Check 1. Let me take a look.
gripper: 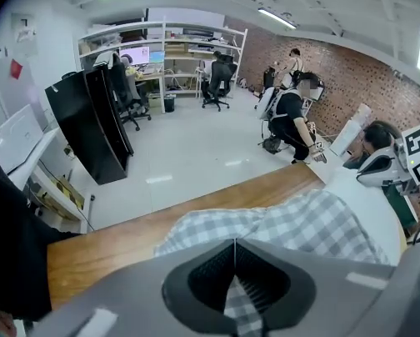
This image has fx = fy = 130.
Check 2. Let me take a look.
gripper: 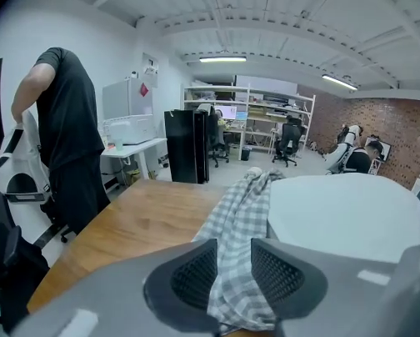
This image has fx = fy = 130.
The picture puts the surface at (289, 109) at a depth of 2.9m.
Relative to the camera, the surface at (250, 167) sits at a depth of 2.5m.
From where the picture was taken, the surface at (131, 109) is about 1.4m away.
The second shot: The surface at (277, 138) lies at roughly 2.8m from the camera.
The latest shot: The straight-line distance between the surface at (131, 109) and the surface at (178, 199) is 1.5m.
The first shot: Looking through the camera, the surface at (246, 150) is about 1.7m away.
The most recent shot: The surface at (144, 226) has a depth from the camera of 0.3m.
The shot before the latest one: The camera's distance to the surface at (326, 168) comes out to 1.6m.
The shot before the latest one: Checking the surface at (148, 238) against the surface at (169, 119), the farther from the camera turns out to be the surface at (169, 119).
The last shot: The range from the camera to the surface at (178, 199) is 0.4m.
